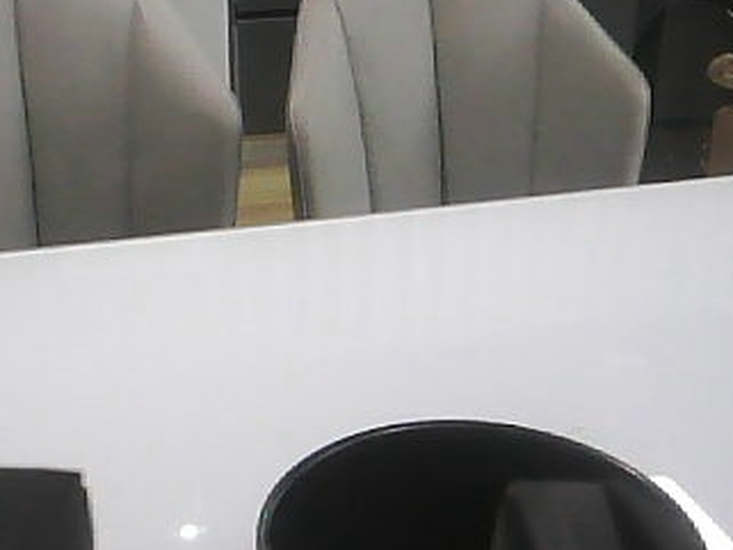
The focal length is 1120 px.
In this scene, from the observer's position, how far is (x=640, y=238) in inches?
38.12

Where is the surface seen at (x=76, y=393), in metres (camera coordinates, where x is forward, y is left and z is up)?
(0.702, 0.185, -0.076)

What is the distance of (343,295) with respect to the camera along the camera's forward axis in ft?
2.786

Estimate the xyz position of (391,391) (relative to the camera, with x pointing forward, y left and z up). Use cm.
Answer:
(71.6, -1.6, -7.4)

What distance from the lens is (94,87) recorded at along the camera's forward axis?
1.327 metres

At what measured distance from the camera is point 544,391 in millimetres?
721

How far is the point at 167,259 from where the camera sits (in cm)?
90.7

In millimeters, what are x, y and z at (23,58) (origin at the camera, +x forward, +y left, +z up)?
(1327, 411, 261)

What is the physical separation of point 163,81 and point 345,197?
0.262 meters

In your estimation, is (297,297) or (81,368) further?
(297,297)

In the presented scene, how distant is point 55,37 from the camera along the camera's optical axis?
1.326 metres

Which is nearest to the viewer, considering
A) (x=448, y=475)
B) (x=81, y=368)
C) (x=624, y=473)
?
(x=624, y=473)

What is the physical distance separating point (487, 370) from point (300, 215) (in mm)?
637

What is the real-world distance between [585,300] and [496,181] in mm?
651

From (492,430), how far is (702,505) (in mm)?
179

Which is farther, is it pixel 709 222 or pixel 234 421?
pixel 709 222

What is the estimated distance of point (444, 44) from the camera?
146.0cm

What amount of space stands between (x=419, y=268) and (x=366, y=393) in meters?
0.211

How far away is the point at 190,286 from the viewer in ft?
2.824

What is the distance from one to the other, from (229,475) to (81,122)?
32.12 inches

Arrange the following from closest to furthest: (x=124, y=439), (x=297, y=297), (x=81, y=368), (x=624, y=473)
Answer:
(x=624, y=473), (x=124, y=439), (x=81, y=368), (x=297, y=297)

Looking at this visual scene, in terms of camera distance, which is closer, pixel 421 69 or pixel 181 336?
pixel 181 336

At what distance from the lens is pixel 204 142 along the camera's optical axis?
130.3 centimetres
